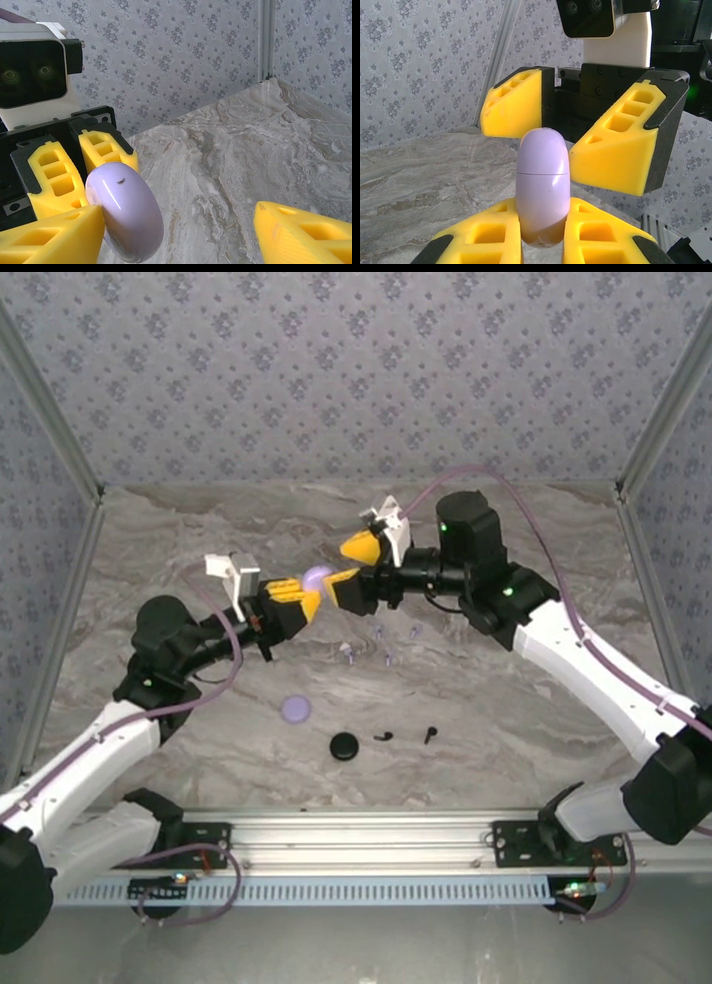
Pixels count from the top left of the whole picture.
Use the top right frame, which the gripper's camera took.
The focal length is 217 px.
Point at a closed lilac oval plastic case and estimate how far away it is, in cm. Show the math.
Pixel: (542, 182)
Endpoints: (542, 128), (542, 246)
Apparent size = 246 − 128 = 118 px
Actual size ≈ 4.3 cm
Depth = focal length × actual size / apparent size = 217 × 4.3 / 118 = 7.9 cm
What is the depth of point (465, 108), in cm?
84.6
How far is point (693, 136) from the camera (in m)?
0.637
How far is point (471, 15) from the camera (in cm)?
67.3
